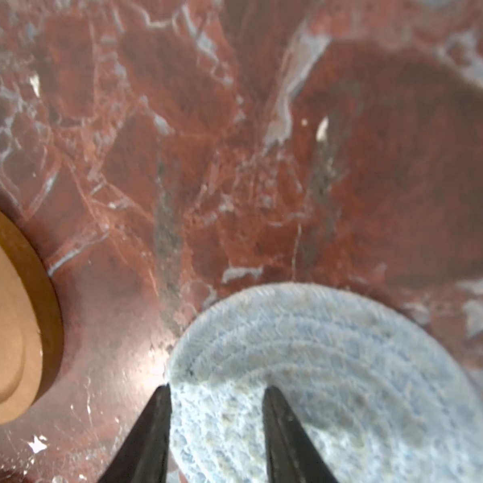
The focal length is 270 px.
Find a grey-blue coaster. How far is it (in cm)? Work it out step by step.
Position in the image: (358, 355)
Edges: (168, 382), (470, 382)
Apparent size = 470 - 168 = 302 px
True size: about 10.1 cm
Distance from the camera = focal length * true size / apparent size = 270 * 10.1 / 302 = 9.0 cm
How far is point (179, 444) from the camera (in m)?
0.112
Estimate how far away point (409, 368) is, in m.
0.084
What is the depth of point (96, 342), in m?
0.119
